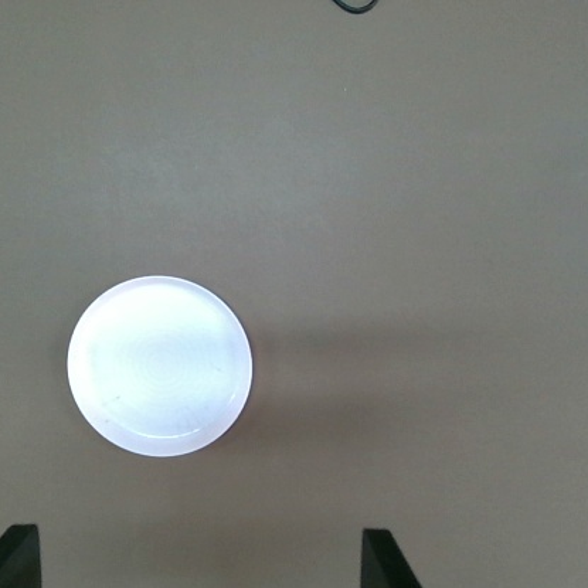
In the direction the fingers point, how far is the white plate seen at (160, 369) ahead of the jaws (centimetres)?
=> I'd say 39.6 cm.
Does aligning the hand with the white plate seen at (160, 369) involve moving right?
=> no
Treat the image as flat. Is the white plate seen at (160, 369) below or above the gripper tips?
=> The white plate seen at (160, 369) appears above the gripper tips in the image.
